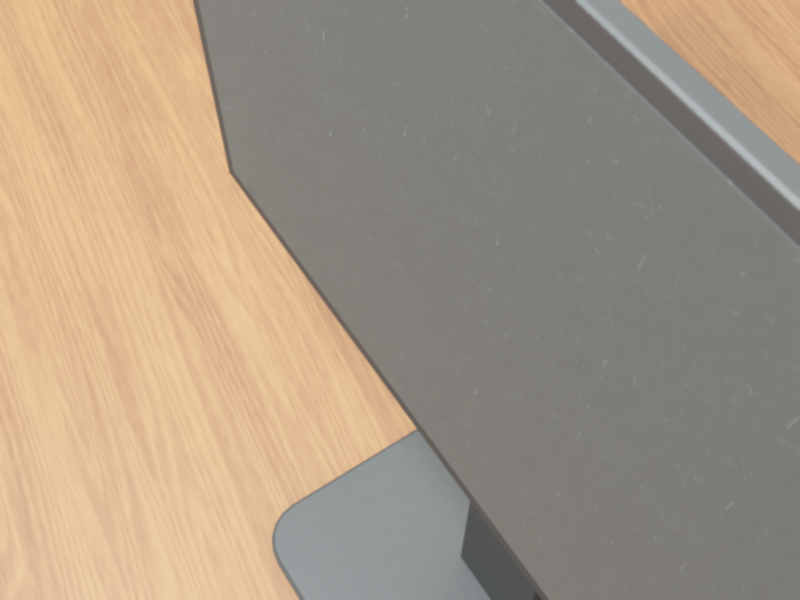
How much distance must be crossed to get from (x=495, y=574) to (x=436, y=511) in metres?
0.073

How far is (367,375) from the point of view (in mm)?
686

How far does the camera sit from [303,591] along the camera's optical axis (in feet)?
1.973

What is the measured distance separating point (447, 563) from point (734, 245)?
425 millimetres

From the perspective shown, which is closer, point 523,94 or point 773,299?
point 773,299

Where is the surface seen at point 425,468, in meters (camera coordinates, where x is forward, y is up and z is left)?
(0.641, -0.103, -0.016)

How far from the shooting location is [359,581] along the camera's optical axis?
0.605m

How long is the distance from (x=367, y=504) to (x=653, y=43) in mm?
451

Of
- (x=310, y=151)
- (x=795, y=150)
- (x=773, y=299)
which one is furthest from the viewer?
(x=795, y=150)

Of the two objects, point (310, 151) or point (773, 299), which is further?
point (310, 151)

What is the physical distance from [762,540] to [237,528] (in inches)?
16.29

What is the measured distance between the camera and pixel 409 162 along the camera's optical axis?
35.6cm

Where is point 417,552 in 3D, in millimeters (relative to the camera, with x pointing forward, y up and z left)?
(614, -148, -10)

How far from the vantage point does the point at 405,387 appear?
1.635 feet

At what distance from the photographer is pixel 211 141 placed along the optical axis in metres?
0.789

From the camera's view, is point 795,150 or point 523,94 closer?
point 523,94

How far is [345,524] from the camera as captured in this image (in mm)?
622

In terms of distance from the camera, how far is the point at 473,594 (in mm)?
601

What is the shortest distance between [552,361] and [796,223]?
0.139m

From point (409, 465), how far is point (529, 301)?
13.14 inches

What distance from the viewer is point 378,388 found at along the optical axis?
68.1cm

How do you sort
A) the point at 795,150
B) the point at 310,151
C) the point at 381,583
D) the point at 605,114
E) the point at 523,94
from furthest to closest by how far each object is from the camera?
the point at 795,150 → the point at 381,583 → the point at 310,151 → the point at 523,94 → the point at 605,114

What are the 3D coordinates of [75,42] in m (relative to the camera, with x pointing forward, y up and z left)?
(0.843, 0.207, 0.261)
